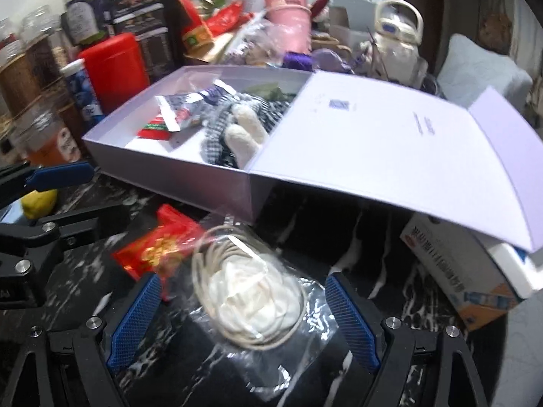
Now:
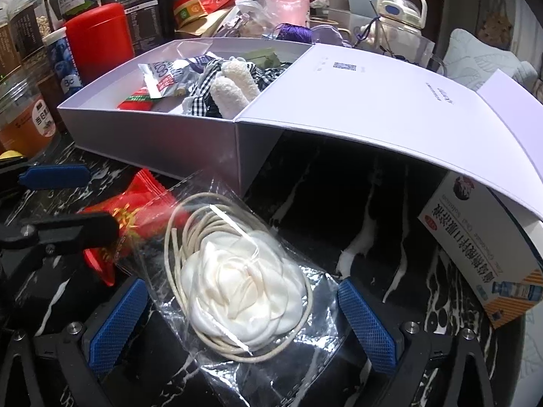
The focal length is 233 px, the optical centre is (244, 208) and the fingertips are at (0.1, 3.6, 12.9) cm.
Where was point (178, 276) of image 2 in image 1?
[205, 289]
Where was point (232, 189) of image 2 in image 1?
[244, 221]
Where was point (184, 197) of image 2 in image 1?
[207, 229]
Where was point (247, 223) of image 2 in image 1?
[256, 248]
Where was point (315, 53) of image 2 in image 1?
[313, 88]
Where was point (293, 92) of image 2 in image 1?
[294, 138]
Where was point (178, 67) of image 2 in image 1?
[192, 101]
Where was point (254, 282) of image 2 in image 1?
[263, 291]
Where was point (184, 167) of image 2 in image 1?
[204, 200]
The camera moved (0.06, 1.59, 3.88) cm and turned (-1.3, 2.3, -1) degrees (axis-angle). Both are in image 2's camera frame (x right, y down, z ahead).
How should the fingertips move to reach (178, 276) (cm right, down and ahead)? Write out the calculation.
Match in image 1: (205, 289)
Lens distortion: too large to triangulate
Depth by eye ≈ 11.0 cm
Right of the camera ≈ -3.3 cm
Down from the camera ≈ 3.4 cm
Offset = (right, down, depth) - fingertips = (-3.3, 3.4, 11.0) - (0.1, 3.6, 12.9) = (-3.4, -0.2, -1.9) cm
If I closed now, would that point be between the fingertips? maybe
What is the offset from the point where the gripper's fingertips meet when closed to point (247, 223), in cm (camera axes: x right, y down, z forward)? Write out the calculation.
Match in image 1: (256, 248)
Lens distortion: small
Corrected for the turn = (256, 248) rotated by (1.3, -2.3, 1) degrees = (246, 243)
Shift in y = 243 - 223 = 20 px
Pixels from centre = 243 - 208 = 35 px
Depth = (focal length * move down - pixels from centre * move ahead) / shift = (233 * 1.59 - 35 * 3.88) / 20 = (370.47 - 135.8) / 20 = 234.67 / 20 = 11.7 cm
Right of the camera = (x - centre x) * depth / focal length = (247 - 244) * 11.7 / 233 = 0.2 cm
Down from the camera = (y - centre y) * depth / focal length = (223 - 208) * 11.7 / 233 = 0.8 cm
Offset = (right, down, depth) - fingertips = (0.2, 0.8, 11.7) - (0.1, 3.6, 12.9) = (0.1, -2.8, -1.2) cm
If I closed now, would that point be between the fingertips? no
